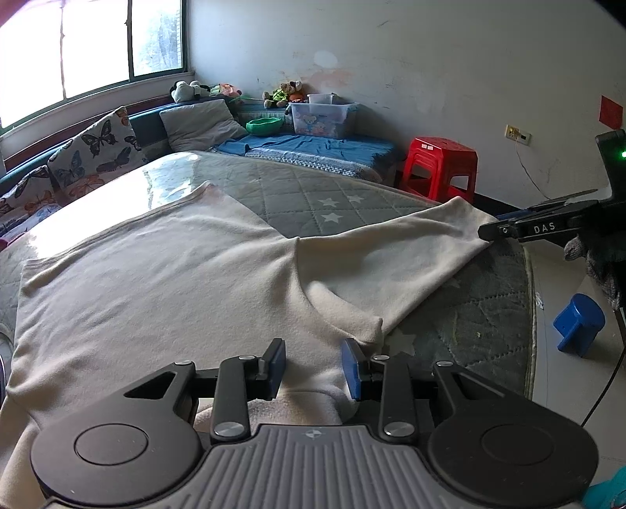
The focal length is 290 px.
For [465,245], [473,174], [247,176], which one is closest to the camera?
[465,245]

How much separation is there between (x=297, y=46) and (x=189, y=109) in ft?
3.098

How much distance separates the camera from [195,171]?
1.482 ft

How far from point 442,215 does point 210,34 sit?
296.2 cm

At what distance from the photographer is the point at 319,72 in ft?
5.820

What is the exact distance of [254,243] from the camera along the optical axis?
10.25 inches

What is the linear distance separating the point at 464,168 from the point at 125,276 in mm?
1465

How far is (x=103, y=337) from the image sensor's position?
0.556ft

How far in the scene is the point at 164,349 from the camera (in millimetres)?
166

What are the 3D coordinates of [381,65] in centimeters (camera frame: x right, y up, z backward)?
(44.7, 139.8, -153.7)

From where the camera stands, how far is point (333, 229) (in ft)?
0.965

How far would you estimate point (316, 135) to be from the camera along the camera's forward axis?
6.005 ft

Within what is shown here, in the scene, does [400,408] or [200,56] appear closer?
[400,408]

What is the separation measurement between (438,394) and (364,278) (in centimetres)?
14.6

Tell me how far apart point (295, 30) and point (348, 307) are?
236.1cm

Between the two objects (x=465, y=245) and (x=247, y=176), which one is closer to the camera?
(x=465, y=245)

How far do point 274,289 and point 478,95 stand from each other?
1.904 m

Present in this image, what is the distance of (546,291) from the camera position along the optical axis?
123.6 cm

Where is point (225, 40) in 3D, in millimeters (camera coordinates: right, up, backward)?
(-813, 2129, -1906)

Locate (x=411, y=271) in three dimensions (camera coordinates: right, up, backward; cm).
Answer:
(8.1, 0.2, -23.5)

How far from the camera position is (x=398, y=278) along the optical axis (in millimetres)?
228

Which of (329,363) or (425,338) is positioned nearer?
(329,363)

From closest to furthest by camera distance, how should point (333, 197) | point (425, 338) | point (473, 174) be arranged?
point (425, 338) → point (333, 197) → point (473, 174)
